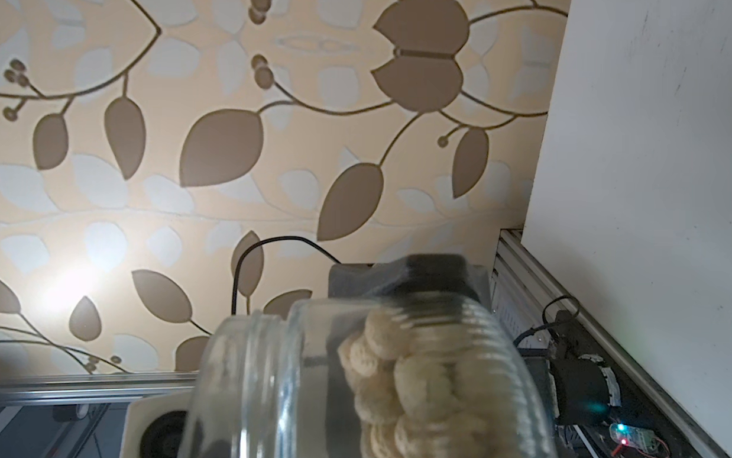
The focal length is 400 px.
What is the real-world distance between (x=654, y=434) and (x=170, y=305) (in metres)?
0.720

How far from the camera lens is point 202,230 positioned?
0.674 m

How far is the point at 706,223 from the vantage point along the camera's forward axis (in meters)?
0.315

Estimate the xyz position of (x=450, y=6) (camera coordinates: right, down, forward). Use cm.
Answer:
(12.2, -29.4, 56.6)

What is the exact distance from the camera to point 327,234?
0.691 metres

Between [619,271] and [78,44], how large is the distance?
0.731 meters

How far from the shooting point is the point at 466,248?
0.718 meters

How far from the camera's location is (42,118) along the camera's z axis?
0.593 metres

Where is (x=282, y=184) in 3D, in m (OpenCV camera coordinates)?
(-0.134, -0.066, 0.652)

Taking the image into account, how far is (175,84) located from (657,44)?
23.26 inches

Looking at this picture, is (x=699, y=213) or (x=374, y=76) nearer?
(x=699, y=213)

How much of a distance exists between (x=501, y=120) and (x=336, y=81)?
266 millimetres

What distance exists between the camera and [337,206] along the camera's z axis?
2.206ft

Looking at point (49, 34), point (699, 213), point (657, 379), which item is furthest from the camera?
point (49, 34)

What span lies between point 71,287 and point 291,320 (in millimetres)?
797

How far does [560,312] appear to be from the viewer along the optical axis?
1.608 ft

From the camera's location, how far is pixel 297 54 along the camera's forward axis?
578 mm

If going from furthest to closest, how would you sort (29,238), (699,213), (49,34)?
(29,238), (49,34), (699,213)

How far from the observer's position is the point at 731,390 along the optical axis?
29.2 cm

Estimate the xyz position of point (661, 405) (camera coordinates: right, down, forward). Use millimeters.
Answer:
(268, 150, 348)

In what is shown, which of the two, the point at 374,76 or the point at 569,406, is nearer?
the point at 569,406

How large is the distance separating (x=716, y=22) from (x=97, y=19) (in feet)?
2.264

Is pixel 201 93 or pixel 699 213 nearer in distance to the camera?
pixel 699 213
